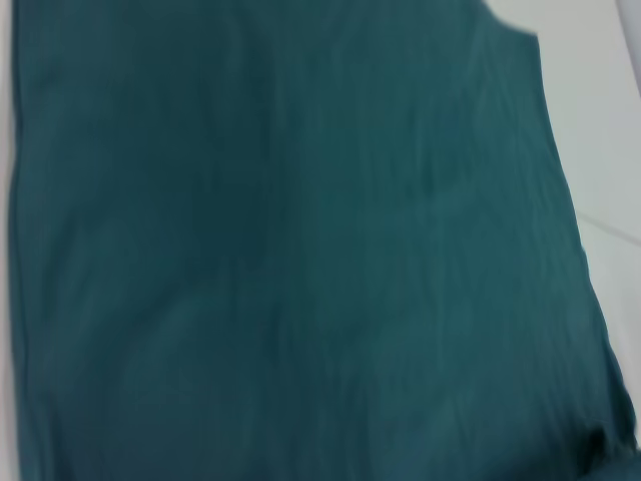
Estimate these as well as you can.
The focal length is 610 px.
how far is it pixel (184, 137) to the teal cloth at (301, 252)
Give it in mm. 87
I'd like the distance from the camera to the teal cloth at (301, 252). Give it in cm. 33.6
